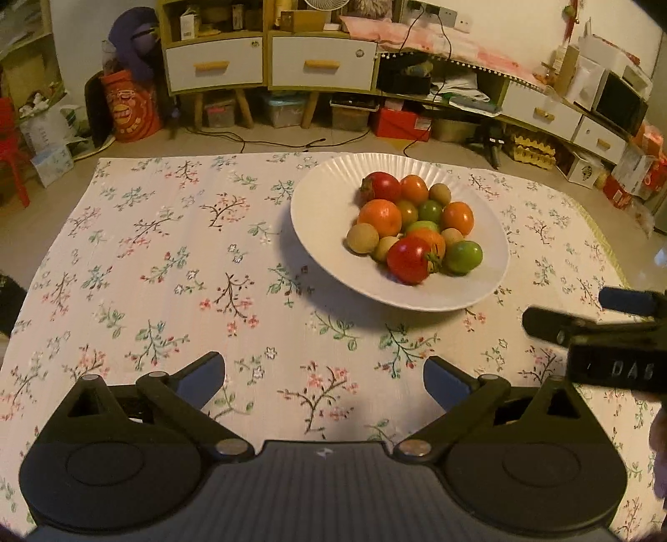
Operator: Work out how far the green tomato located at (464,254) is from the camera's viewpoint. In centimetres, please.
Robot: 24.0 cm
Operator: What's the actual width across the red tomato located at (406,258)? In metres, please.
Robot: 0.033 m
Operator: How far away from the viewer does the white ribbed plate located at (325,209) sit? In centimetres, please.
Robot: 28.8 cm
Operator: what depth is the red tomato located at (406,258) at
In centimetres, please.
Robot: 23.0 cm
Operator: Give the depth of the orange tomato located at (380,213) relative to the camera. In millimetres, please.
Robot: 268 mm
